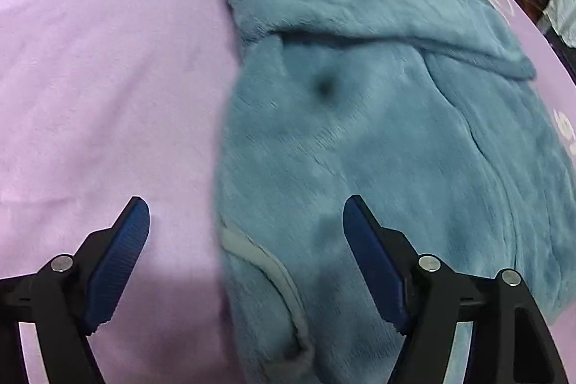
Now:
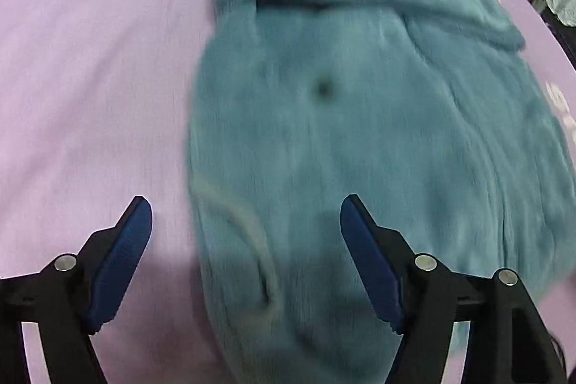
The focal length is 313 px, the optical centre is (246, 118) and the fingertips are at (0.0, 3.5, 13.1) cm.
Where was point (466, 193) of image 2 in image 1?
[484, 231]
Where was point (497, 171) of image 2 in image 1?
[511, 208]
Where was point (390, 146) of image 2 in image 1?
[413, 186]
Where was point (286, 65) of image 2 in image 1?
[312, 103]
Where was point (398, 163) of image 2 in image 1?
[421, 203]
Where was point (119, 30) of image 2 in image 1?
[138, 59]
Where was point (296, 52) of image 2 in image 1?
[322, 90]
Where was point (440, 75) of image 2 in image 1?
[459, 113]
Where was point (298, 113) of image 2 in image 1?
[325, 155]
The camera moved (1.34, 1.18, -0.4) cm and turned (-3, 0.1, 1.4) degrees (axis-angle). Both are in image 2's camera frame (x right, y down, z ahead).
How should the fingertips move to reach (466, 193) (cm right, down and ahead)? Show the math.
Same point in image 1: (484, 231)
Lens distortion: too large to triangulate
Depth by eye ~ 13.7 cm
Right of the camera ~ 12.1 cm
Down from the camera ~ 4.1 cm
From the fingertips = (right, down, depth) - fingertips = (12.1, 4.1, 13.7) - (0.0, 3.5, 13.1) = (12.1, 0.6, 0.6) cm
Would closing now pinch that exact spot? no
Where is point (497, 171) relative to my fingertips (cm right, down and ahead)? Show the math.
Same point in image 1: (511, 208)
Lens distortion: too large to triangulate
Depth by eye ~ 14.8 cm
Right of the camera ~ 15.9 cm
Down from the camera ~ 3.4 cm
From the fingertips = (right, down, depth) - fingertips = (15.9, 3.4, 14.8) - (0.0, 3.5, 13.1) = (15.9, -0.1, 1.7) cm
Would closing now pinch that exact spot? no
